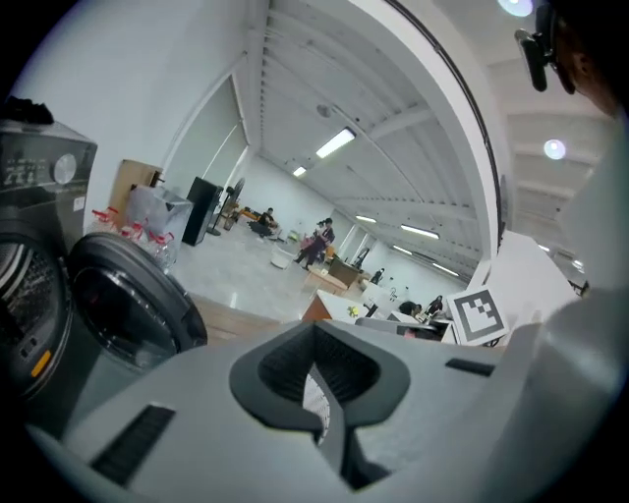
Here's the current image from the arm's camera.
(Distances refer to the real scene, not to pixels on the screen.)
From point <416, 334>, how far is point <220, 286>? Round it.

206 centimetres

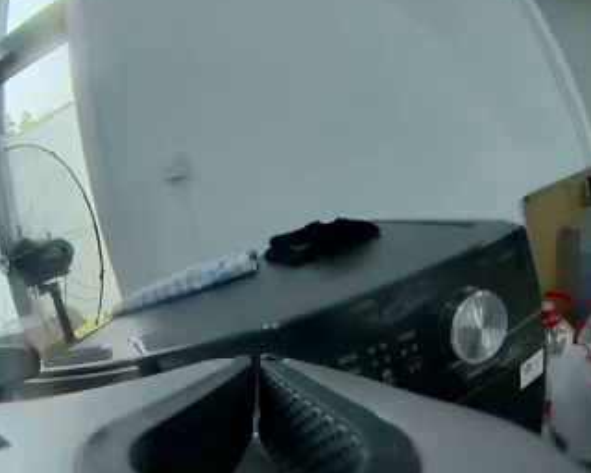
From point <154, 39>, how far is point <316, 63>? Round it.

70 centimetres

